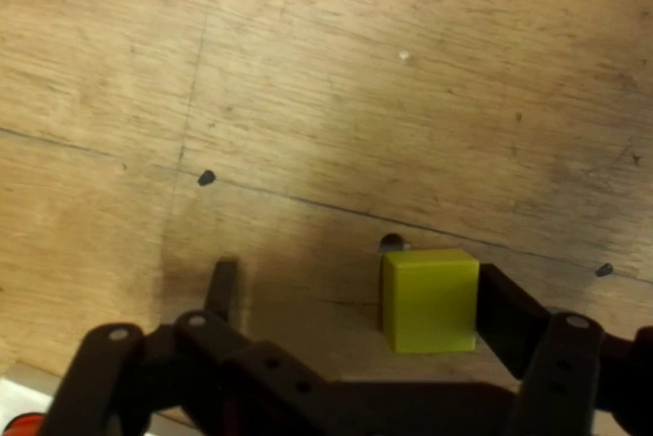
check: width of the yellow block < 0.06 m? yep
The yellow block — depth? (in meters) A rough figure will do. about 0.14 m
